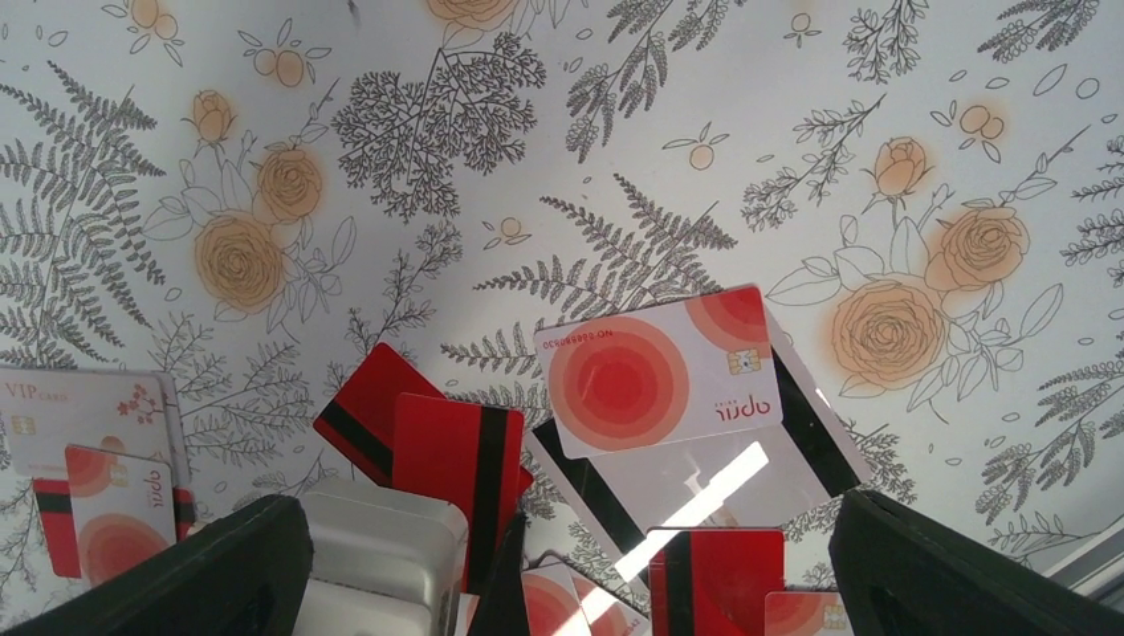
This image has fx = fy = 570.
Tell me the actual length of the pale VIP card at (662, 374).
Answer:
8.6 cm.
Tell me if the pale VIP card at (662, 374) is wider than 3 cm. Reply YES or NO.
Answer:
YES.
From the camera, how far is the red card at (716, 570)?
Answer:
23.1 cm.
